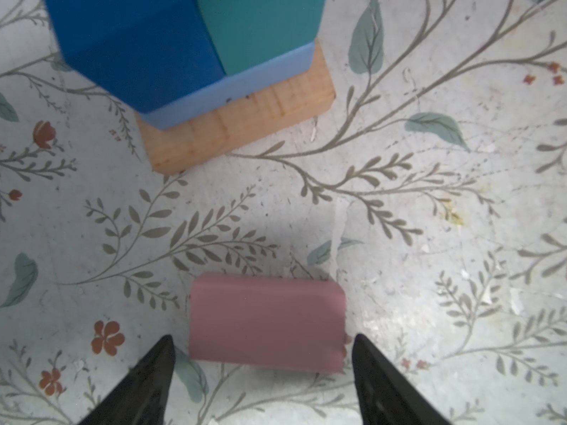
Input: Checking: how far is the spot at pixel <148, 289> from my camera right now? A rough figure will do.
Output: Close to 10 cm.
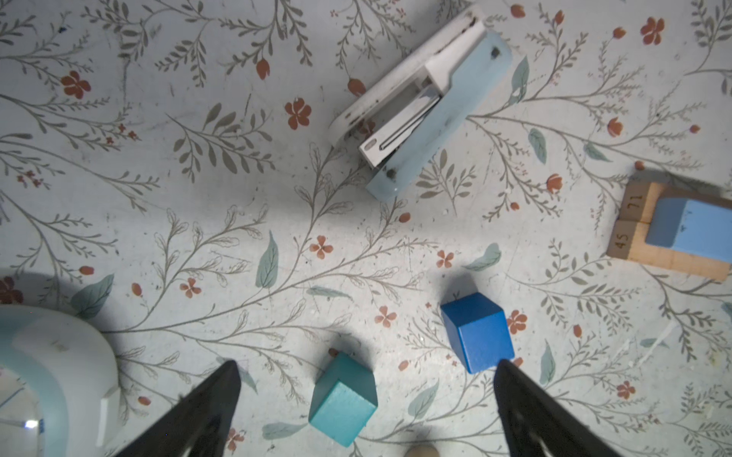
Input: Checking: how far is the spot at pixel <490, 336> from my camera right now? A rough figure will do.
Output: Close to 15 cm.
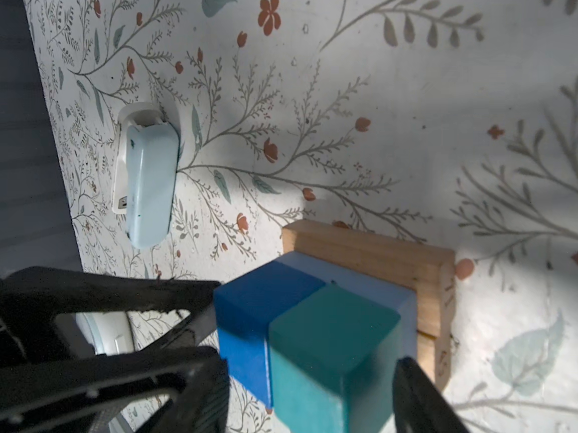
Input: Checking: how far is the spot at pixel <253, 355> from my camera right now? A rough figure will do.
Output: Close to 11 cm.
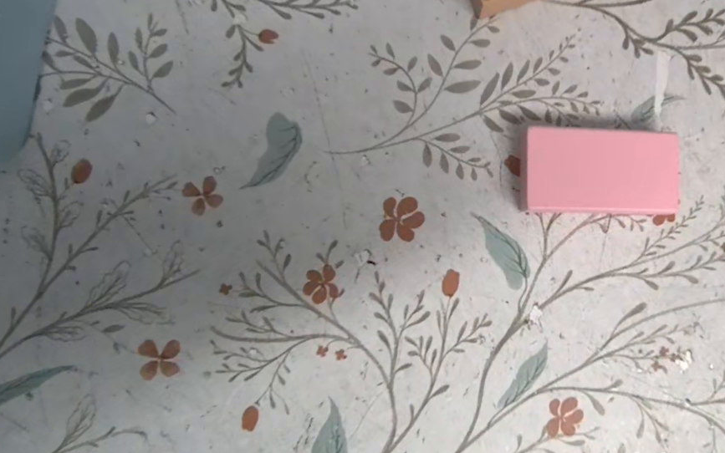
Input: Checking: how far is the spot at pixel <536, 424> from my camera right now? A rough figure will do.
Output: Close to 21 cm.
